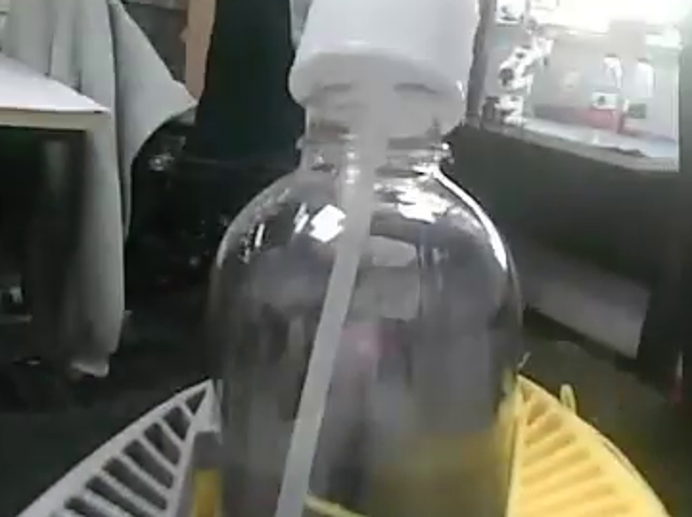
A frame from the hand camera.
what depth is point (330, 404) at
Approximately 102 mm.
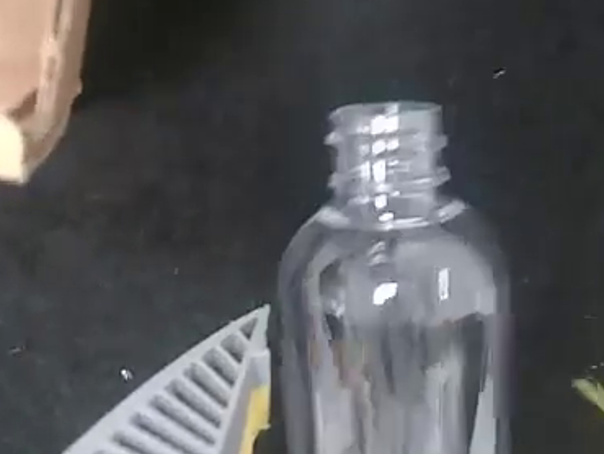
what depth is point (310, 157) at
Approximately 153 mm.
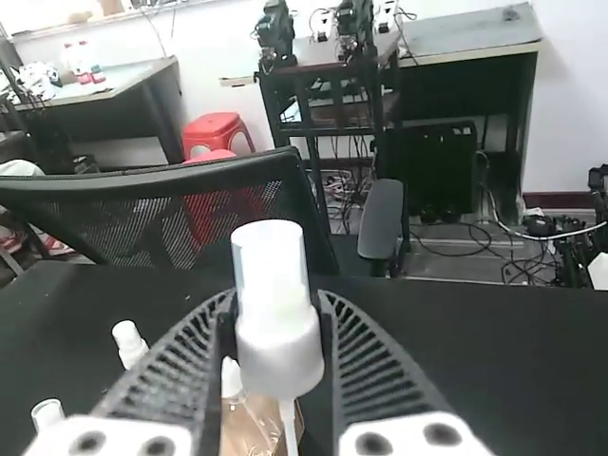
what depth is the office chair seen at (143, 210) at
Approximately 518 mm.
